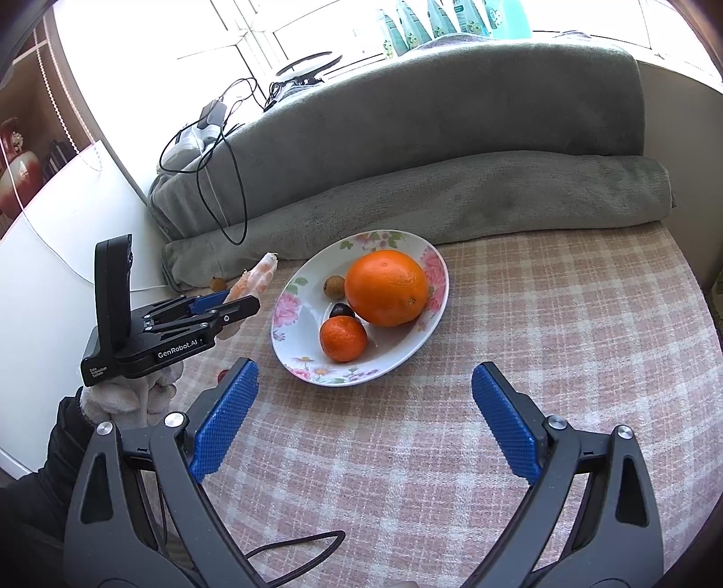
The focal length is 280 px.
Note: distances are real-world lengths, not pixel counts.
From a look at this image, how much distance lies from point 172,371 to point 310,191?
276 mm

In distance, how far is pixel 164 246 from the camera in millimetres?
461

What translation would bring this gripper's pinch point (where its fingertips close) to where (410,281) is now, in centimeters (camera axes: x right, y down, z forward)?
(3.4, -3.9, 7.8)

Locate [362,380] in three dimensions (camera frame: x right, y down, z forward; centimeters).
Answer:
(-0.1, 6.9, 19.3)

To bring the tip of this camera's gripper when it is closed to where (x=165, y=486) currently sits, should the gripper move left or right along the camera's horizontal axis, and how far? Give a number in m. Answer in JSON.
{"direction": "left", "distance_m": 0.048}

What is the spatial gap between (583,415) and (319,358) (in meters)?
0.22

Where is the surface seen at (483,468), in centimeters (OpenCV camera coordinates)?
(8.0, 12.2, 14.4)

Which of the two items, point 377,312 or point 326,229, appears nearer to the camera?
point 377,312

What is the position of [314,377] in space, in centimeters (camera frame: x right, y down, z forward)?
(-3.9, 7.4, 21.3)

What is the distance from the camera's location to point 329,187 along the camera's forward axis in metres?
0.34

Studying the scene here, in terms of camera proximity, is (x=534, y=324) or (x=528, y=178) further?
(x=528, y=178)

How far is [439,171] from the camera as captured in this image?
0.27 meters

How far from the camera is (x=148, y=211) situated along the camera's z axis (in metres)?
0.45

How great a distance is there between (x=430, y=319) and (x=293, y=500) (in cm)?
18.7

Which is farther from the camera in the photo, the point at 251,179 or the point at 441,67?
the point at 251,179

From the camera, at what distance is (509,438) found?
72mm

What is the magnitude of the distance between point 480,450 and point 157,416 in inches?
10.85

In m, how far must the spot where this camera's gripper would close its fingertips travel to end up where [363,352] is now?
0.11

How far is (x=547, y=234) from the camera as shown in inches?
9.81

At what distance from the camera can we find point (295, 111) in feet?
0.89

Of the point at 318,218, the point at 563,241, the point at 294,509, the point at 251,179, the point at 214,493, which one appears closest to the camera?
the point at 294,509

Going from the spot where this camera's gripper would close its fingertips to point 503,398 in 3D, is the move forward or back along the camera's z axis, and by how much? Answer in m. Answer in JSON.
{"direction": "back", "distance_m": 0.047}

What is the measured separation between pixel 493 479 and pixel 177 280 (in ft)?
1.90

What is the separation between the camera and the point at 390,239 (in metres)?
0.30

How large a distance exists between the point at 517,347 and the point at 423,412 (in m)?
0.09

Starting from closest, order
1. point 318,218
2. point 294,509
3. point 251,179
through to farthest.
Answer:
point 294,509, point 318,218, point 251,179

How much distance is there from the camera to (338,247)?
320 mm
